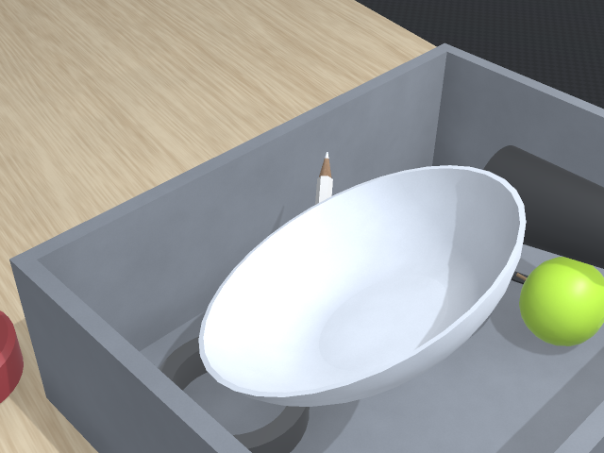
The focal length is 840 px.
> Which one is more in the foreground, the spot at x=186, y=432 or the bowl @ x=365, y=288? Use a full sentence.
Of the spot at x=186, y=432 and the bowl @ x=365, y=288, the shallower in depth is the spot at x=186, y=432.
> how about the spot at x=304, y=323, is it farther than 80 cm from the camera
no
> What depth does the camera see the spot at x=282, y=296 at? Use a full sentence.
Looking through the camera, the spot at x=282, y=296 is about 51.3 cm away.
